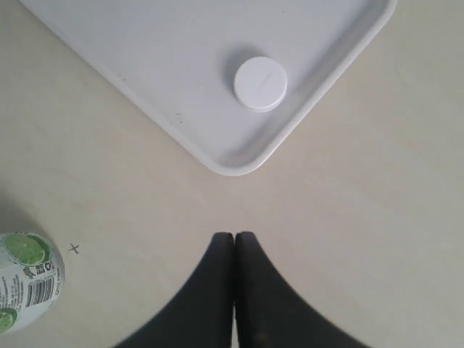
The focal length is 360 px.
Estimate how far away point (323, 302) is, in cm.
26.3
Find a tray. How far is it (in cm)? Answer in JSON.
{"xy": [172, 54], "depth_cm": 28.8}
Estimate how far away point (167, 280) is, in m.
0.278
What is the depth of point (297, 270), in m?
0.266
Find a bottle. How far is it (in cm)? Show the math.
Location: (31, 261)
Edge pixels: (32, 233), (32, 321)
Apparent size = 321 - 233 = 88 px
Real size: about 6.5 cm
Depth = focal length * real size / apparent size = 360 * 6.5 / 88 = 26.6 cm
